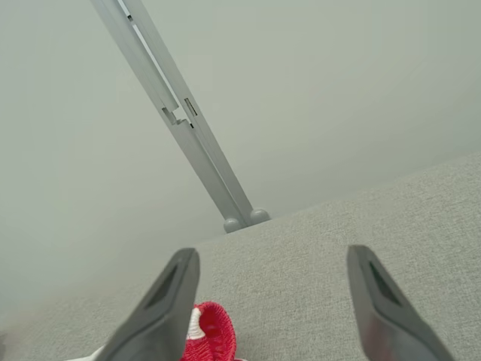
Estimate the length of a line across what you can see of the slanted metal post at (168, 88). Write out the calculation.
True size ~ 7.5 cm
Endpoints: (151, 99), (184, 79)
Apparent size = sqrt((184 - 151)**2 + (99 - 79)**2) = 39 px
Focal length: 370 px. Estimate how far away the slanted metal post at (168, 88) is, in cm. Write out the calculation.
Depth = focal length * true size / apparent size = 370 * 7.5 / 39 = 71.2 cm
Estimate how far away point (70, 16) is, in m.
0.635
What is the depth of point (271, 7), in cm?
58.4
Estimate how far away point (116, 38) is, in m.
0.646
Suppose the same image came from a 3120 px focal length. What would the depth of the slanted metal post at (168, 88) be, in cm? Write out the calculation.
Depth = focal length * true size / apparent size = 3120 * 7.5 / 39 = 600.0 cm
